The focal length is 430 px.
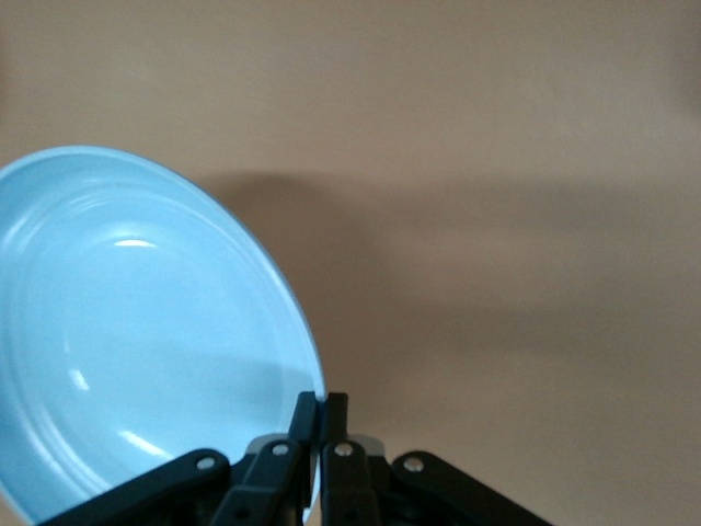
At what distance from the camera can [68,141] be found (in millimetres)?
266

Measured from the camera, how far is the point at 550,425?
0.31 m

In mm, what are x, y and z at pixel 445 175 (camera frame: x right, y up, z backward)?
(58, 56, -266)

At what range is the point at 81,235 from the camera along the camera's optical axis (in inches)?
7.13

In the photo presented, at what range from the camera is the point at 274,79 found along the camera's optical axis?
0.25 m

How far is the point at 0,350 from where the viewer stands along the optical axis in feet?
0.64

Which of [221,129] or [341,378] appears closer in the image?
[221,129]

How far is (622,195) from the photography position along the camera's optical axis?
0.27 meters

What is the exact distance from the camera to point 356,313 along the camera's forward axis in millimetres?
293

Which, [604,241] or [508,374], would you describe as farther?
[508,374]

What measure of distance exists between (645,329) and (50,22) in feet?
1.40

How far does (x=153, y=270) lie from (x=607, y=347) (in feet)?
0.96

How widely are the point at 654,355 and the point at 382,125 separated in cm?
24.8

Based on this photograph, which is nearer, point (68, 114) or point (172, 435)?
point (172, 435)

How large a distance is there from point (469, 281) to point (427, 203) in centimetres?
6.0

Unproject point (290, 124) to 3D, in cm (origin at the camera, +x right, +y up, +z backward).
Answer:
(-3.8, 8.6, -26.0)

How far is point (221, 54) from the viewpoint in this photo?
0.821ft

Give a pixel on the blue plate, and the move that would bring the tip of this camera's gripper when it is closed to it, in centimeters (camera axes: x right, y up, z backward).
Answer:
[142, 339], offset (-8.5, 2.6, -2.8)
